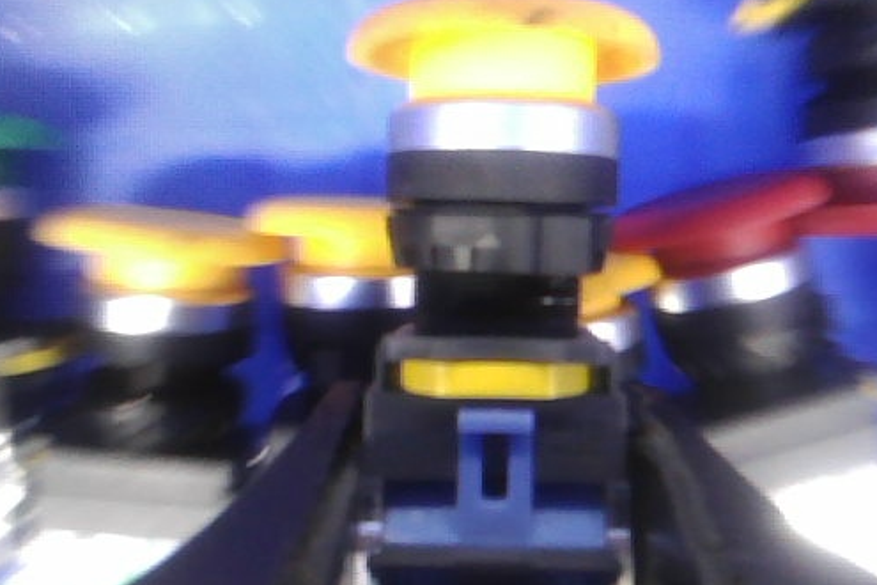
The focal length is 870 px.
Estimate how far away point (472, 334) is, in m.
0.100
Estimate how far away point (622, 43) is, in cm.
10.1
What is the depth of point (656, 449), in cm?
9.9
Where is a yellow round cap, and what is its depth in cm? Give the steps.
Location: (548, 46)
Endpoints: (349, 44), (658, 47)
Span in the image = sqrt((658 - 349)**2 + (47 - 44)**2) = 309 px
Real span ~ 3.7 cm
Depth = focal length * real span / span in the image = 870 * 3.7 / 309 = 10.4 cm
